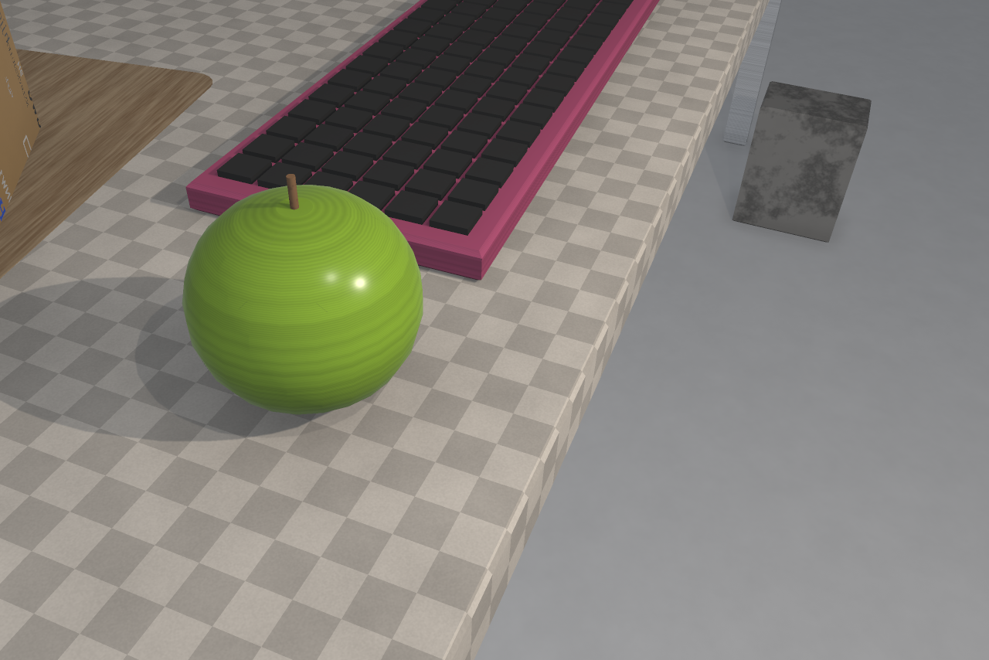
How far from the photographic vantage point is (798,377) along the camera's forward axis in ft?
4.491

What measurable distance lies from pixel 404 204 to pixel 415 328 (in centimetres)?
9.5

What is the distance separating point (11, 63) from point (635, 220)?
0.923 ft

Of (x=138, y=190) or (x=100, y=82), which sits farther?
(x=100, y=82)

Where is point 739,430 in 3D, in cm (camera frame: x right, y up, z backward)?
(35.9, -14.6, -127.6)

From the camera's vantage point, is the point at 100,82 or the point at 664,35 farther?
the point at 664,35

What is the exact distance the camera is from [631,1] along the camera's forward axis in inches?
21.08

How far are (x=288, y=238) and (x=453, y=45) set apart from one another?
0.263 meters

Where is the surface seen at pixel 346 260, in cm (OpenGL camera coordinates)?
(-4.1, 1.9, -24.1)

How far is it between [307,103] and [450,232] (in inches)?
4.83

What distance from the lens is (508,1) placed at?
1.713ft

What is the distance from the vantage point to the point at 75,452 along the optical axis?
263 mm

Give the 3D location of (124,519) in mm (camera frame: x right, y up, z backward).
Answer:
(-104, -53, -245)

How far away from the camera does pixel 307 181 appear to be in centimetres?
35.6

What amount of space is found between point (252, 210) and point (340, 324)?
0.044m

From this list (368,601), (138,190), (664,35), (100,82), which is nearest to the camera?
(368,601)

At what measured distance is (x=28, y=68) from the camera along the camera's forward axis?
0.465 metres

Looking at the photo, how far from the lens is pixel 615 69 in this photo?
1.603 ft

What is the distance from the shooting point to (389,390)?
11.37 inches

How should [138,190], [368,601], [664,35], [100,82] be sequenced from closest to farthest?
[368,601]
[138,190]
[100,82]
[664,35]

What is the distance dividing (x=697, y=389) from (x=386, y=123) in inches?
40.34

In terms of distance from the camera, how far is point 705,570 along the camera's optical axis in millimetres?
1088
